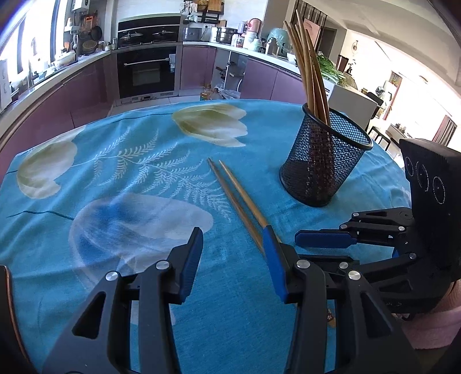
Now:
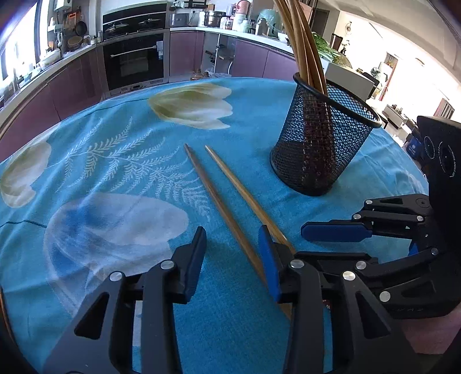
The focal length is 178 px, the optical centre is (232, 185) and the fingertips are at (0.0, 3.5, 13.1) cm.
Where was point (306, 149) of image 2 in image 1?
[310, 167]
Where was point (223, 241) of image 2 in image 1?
[241, 239]
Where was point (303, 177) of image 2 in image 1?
[307, 190]
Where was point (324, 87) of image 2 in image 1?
[327, 116]
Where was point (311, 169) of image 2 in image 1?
[314, 183]
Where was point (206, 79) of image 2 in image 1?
[223, 99]
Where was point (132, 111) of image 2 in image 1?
[158, 124]
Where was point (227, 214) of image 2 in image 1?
[246, 217]
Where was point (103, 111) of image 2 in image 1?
[130, 120]
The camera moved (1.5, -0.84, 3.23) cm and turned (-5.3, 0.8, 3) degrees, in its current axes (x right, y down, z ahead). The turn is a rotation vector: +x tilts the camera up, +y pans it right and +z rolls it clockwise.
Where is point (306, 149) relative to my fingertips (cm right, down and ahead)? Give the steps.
Same point in image 1: (310, 167)
Lens distortion: small
Without the rotation = (310, 167) rotated by (5.3, -0.8, -3) degrees = (307, 146)
Parallax in y = 146 - 149 = -3 px, too small to triangulate
Estimated depth ≈ 14.1 cm
Right of the camera ≈ 6.4 cm
Down from the camera ≈ -3.1 cm
From the fingertips = (right, down, depth) - fingertips = (6.4, -3.1, 14.1) - (0.0, 3.5, 13.1) = (6.4, -6.6, 1.0) cm
Is that point where the fingertips would close? no
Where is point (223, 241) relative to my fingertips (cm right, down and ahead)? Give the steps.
Same point in image 1: (241, 239)
Lens distortion: small
Without the rotation = (241, 239) rotated by (5.3, -0.8, -3) degrees = (241, 221)
Parallax in y = 221 - 241 = -20 px
Pixels from centre = 221 - 185 = 36 px
Depth = (focal length × move down - pixels from centre × move ahead) / parallax = (178 × (-0.84) - 36 × 3.23) / (-20) = (-149.52 - 116.28) / (-20) = -265.8 / (-20) = 13.3 cm
Right of the camera = (x - centre x) × depth / focal length = (223 - 232) × 13.3 / 178 = -0.7 cm
Down from the camera = (y - centre y) × depth / focal length = (241 - 185) × 13.3 / 178 = 4.2 cm
From the fingertips = (right, down, depth) - fingertips = (-0.7, 4.2, 13.3) - (0.0, 3.5, 13.1) = (-0.7, 0.7, 0.2) cm
Is that point where the fingertips would close? yes
